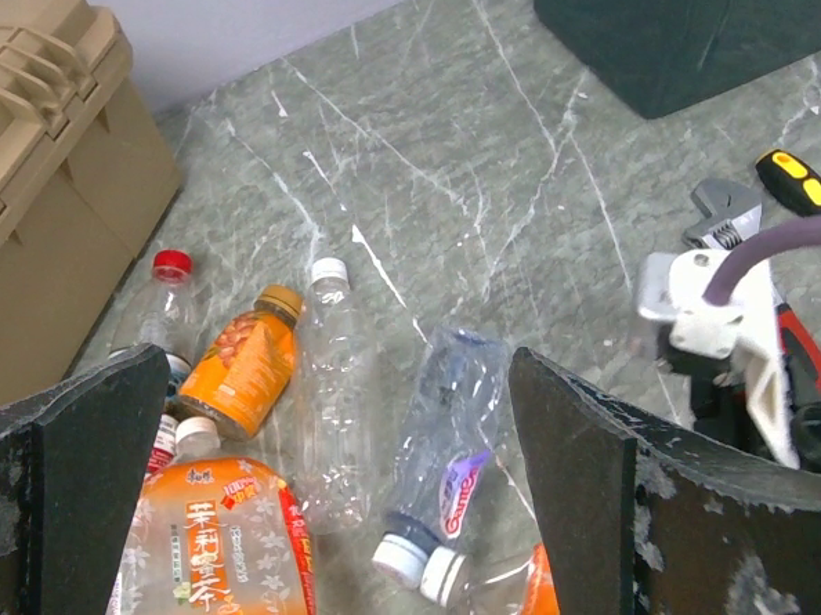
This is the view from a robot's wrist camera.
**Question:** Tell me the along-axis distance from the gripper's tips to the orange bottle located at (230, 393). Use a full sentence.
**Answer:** The orange bottle located at (230, 393) lies ahead of the gripper tips, along the gripper axis, by 12.3 centimeters.

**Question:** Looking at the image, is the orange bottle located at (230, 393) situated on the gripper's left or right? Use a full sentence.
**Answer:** The lateral correction needed for the orange bottle located at (230, 393) is to the left.

